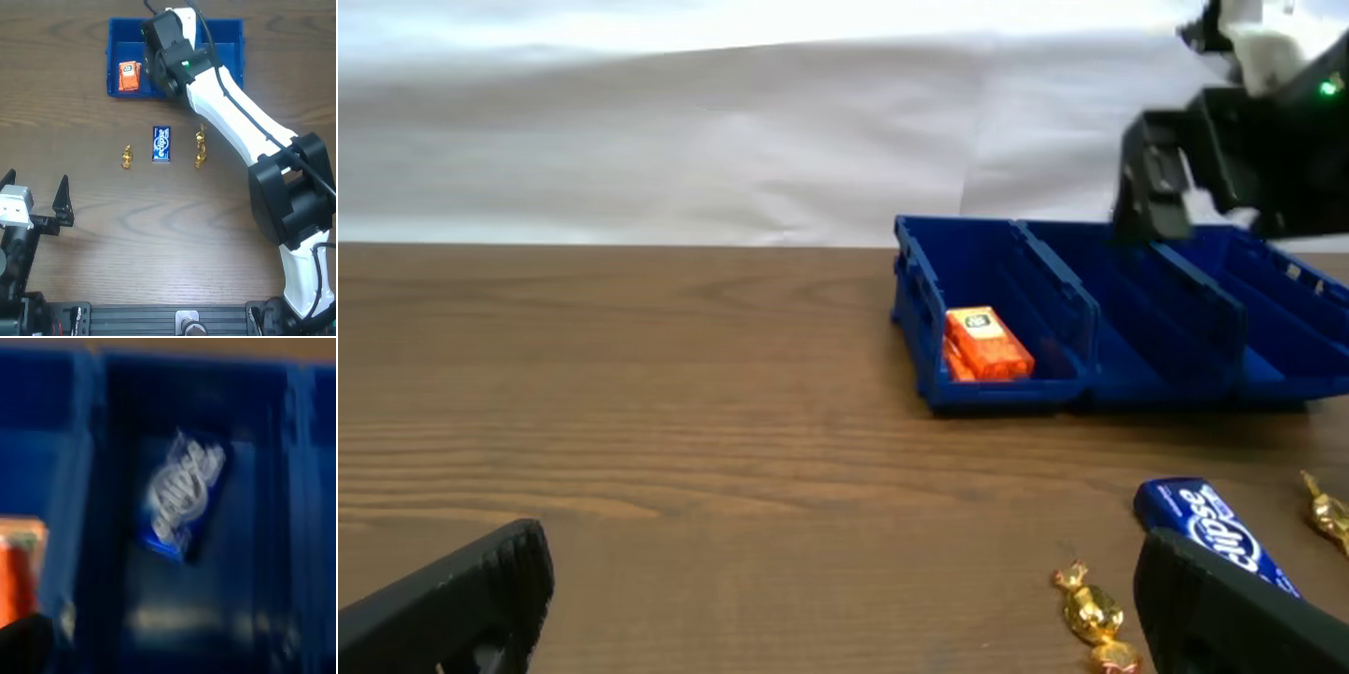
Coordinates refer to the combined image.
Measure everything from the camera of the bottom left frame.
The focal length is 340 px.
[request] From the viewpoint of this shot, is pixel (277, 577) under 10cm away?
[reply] Nope
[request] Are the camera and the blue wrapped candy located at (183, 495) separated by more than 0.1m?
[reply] Yep
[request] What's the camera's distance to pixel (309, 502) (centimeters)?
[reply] Depth: 14.0cm.
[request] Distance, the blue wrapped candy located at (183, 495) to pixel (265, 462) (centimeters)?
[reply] They're about 5.3cm apart.
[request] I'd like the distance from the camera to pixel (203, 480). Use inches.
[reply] About 8.1in.
